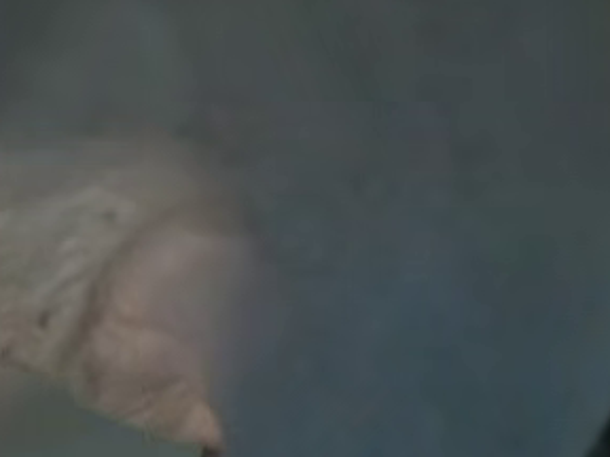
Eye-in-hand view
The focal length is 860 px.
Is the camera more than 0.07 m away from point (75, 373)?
Yep.
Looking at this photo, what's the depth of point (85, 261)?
Approx. 0.108 m.
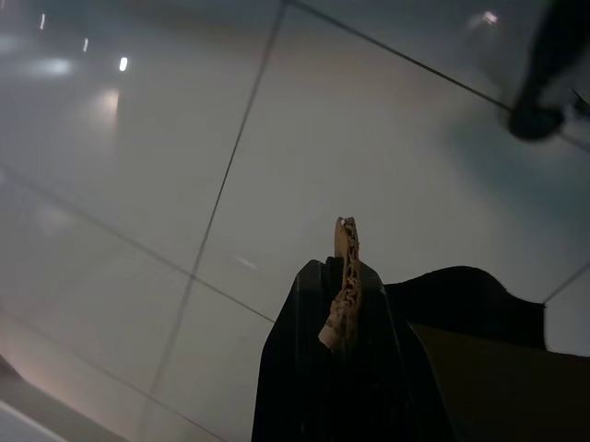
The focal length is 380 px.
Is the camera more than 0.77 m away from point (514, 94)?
Nope.
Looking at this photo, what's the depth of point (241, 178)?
Approx. 0.669 m.
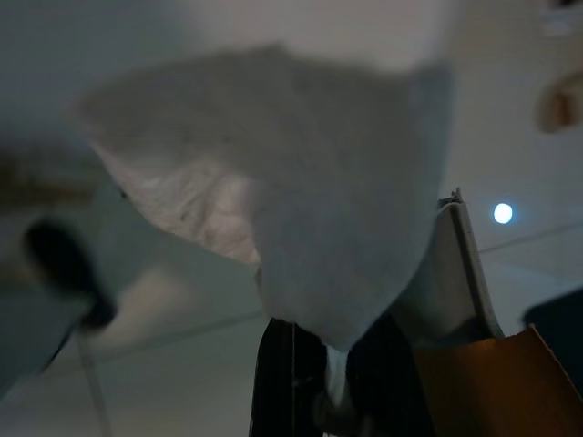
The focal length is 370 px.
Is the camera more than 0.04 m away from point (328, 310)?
Yep.
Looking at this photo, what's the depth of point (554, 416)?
Approx. 0.093 m.
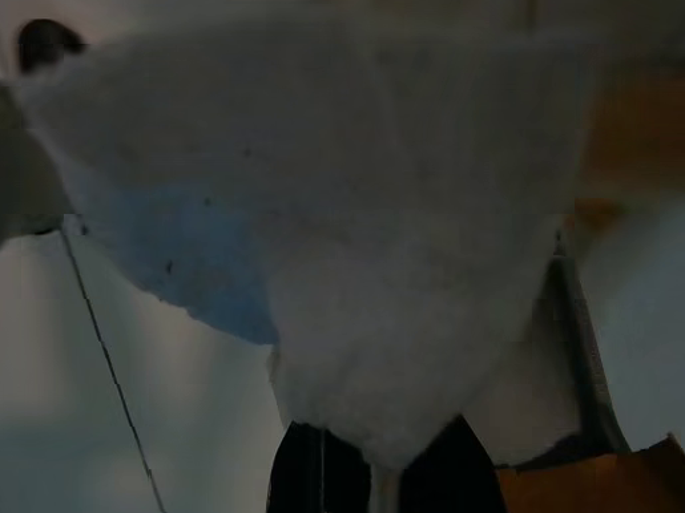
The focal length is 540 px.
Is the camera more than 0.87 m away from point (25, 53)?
Nope.
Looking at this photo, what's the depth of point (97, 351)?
Approx. 0.637 m.
